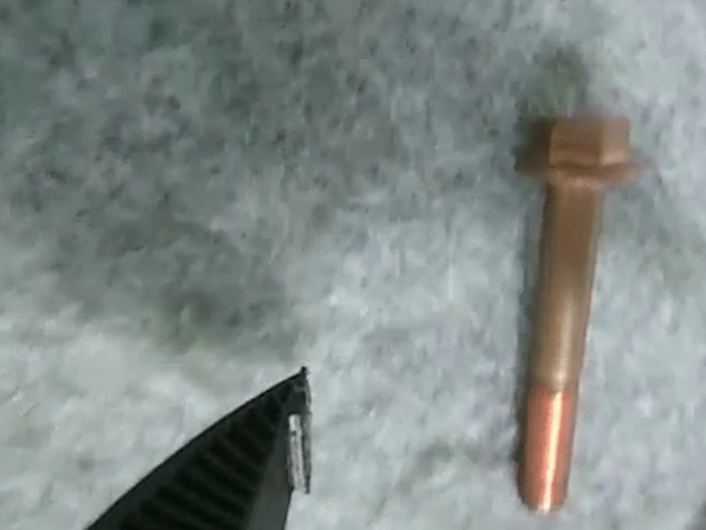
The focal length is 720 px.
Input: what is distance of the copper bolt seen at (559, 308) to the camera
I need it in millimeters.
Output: Around 129 mm.
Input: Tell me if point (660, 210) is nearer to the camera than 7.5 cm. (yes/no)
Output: no
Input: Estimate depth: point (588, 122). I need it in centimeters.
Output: I'd say 11.9 cm.
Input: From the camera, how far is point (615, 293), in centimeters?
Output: 14.1 cm from the camera.
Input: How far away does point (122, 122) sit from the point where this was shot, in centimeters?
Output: Looks like 11.6 cm.
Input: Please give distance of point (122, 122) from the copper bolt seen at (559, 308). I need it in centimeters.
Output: roughly 8.1 cm
